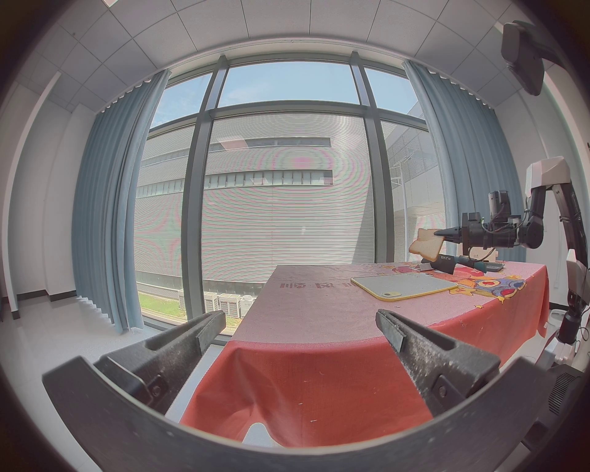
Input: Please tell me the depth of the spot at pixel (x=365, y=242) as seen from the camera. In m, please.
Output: around 1.012 m
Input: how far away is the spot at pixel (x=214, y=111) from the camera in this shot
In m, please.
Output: around 0.990 m
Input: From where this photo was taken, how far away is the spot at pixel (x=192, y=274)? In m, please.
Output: around 0.899 m
